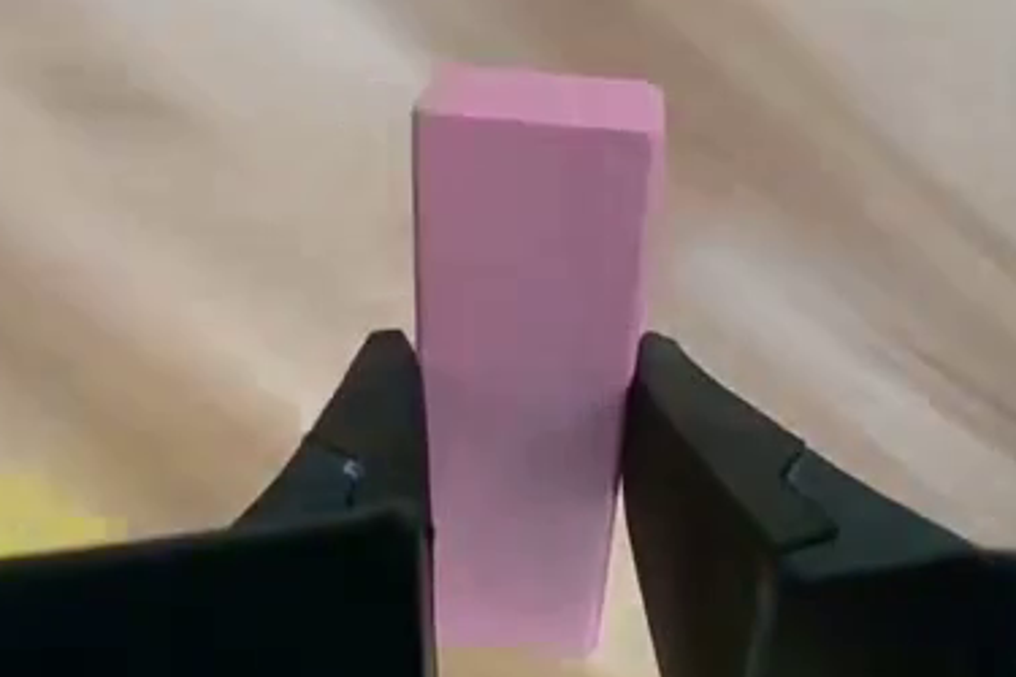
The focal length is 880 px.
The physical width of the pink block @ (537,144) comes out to 2 cm.
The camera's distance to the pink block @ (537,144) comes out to 8 cm.
